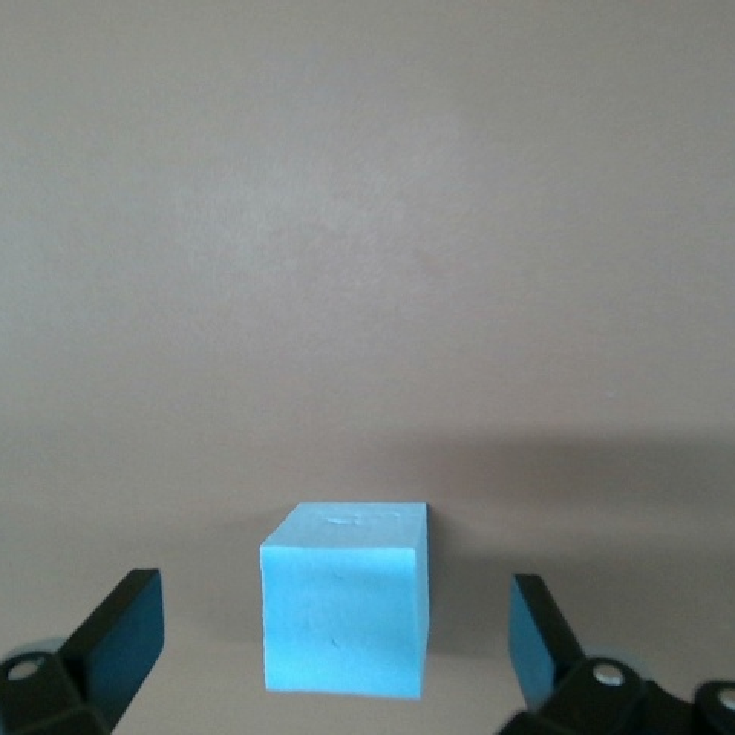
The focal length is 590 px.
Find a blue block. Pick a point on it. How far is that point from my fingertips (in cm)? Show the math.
Where the fingertips would meet: at (341, 585), depth ≈ 16.4 cm
Blue block: at (345, 597), depth ≈ 21.3 cm
Forward = object depth - fingertip depth = 21.3 - 16.4 = 4.9 cm
Right of the fingertips ≈ -0.2 cm
Down from the fingertips ≈ 2.3 cm
Distance = √(forward² + right² + down²) = √(4.9² + (-0.2)² + 2.3²) = 5.4 cm
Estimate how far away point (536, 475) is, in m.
0.271
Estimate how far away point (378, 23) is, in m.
0.268
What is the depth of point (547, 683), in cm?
11.5
